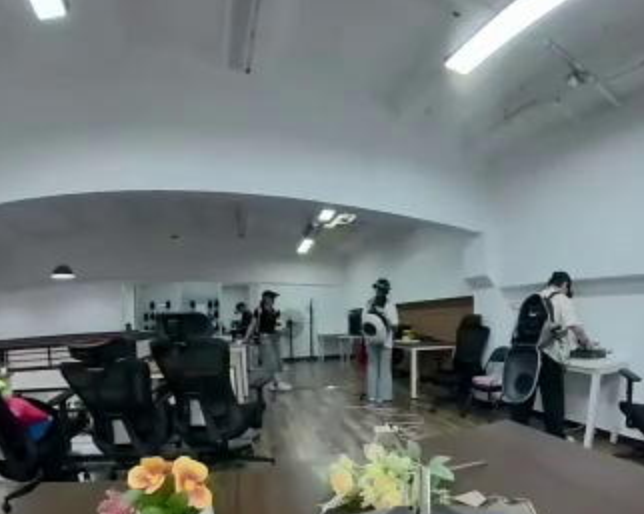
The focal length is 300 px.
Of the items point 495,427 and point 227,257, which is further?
point 227,257

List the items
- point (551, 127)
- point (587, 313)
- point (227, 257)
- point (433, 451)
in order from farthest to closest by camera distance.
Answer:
point (227, 257) > point (551, 127) > point (587, 313) > point (433, 451)

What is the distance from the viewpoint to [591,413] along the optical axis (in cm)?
134.0

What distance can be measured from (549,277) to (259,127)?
2964 mm

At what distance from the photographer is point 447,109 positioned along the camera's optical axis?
9.676 feet

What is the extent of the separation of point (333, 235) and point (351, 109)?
252.9 centimetres

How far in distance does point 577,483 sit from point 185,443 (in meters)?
1.965

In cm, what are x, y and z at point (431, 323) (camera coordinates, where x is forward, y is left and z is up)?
(417.5, -159.0, -93.9)

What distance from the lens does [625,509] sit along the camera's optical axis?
7.50 inches

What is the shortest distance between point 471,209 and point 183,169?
9.190 ft

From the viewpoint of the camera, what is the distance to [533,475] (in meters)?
0.363

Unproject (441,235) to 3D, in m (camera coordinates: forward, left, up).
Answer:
(4.121, -1.646, 0.369)

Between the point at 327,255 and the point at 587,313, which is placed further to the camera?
the point at 327,255

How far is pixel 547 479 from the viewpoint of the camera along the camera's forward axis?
33.8 centimetres

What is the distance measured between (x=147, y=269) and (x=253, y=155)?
2.860m

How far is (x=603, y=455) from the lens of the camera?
36.2 cm

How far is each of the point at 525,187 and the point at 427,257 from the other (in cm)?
194.1

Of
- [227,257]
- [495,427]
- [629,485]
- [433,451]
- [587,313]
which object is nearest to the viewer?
[629,485]

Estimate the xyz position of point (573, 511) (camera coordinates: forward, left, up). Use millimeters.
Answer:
(234, -362, -369)

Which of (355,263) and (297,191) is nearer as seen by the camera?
(297,191)

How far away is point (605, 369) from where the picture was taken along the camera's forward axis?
139.3 centimetres

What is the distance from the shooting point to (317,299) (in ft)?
16.960

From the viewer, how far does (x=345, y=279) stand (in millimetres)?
5270
